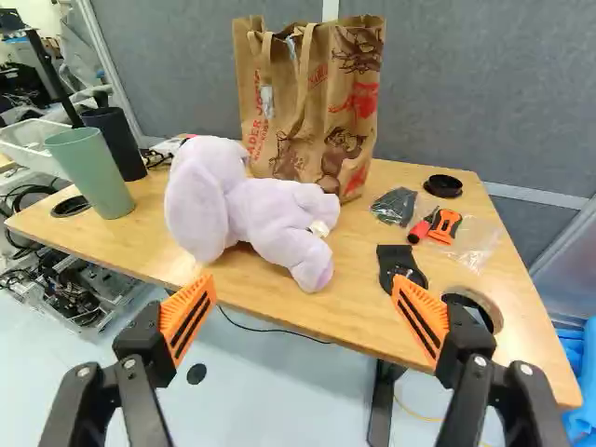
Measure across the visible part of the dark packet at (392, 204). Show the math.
Actual size ≈ 8.7 cm
Edges: (375, 201), (414, 209)
Apparent size = sqrt((414 - 375)^2 + (209 - 201)^2) = 40 px
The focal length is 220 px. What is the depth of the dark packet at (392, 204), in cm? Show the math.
Distance from the camera = focal length * actual size / apparent size = 220 * 8.7 / 40 = 47.8 cm
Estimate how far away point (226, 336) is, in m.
1.019
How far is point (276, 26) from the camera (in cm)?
67.9
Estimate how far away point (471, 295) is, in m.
0.344
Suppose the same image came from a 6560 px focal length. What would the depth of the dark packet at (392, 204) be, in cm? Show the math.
Distance from the camera = focal length * actual size / apparent size = 6560 * 8.7 / 40 = 1426.8 cm
